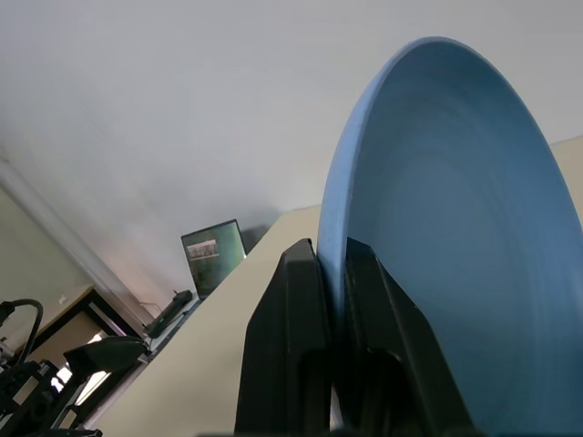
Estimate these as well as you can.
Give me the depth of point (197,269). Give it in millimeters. approx. 1063 millimetres
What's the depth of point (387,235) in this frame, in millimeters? approx. 132 millimetres
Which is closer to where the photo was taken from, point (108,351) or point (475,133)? point (475,133)
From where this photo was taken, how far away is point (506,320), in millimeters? approx. 178 millimetres
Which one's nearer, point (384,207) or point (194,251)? point (384,207)
